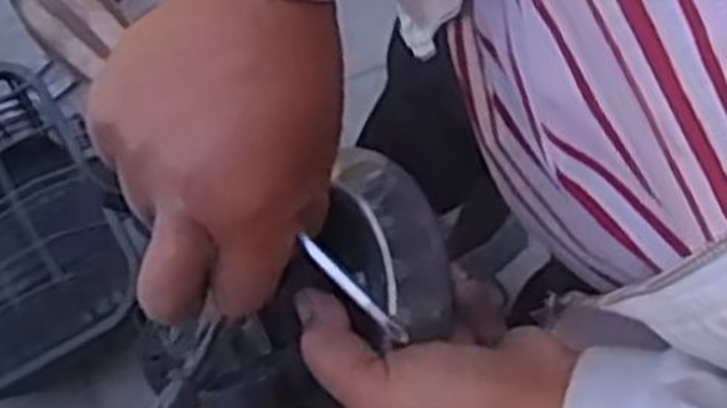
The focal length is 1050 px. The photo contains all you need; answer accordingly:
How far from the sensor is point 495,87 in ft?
1.299

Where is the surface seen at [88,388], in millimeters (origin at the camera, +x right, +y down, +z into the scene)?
(-339, 224, 1325)

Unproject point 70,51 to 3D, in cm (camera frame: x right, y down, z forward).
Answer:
(-11.1, -5.8, 39.2)

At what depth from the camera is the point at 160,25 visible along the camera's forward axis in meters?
0.360

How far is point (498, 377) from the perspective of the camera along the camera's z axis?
0.376 metres

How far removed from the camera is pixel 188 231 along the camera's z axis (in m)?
0.345

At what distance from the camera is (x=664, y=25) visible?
23.0 centimetres

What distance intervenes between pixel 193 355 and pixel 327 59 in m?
0.137

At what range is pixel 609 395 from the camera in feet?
1.196

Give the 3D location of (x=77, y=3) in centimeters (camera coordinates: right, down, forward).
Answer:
(-10.8, -7.6, 39.0)

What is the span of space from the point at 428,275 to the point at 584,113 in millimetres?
162

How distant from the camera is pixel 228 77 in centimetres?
34.4

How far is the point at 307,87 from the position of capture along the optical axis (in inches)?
13.76

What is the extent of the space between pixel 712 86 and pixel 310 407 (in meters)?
0.260

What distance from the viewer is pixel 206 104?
1.123 ft

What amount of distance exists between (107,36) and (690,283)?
23.5cm
